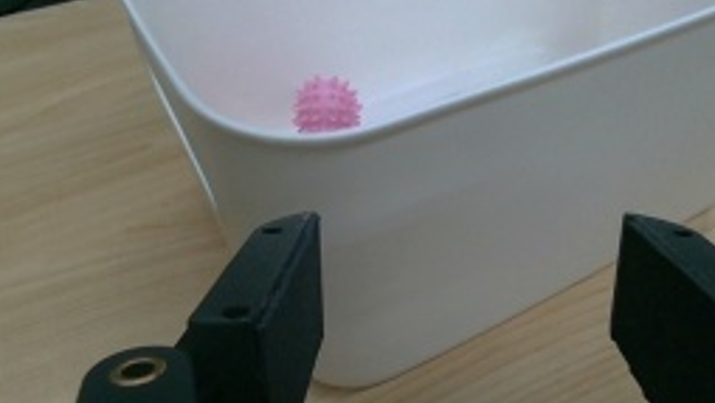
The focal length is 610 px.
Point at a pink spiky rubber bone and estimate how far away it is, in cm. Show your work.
Location: (325, 100)
Endpoints: (296, 104), (358, 104)
Apparent size = 358 - 296 = 62 px
True size ≈ 2.8 cm
Depth = focal length · true size / apparent size = 610 · 2.8 / 62 = 27.5 cm
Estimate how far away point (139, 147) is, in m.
0.339
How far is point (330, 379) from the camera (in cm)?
23.8
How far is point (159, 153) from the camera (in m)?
0.336
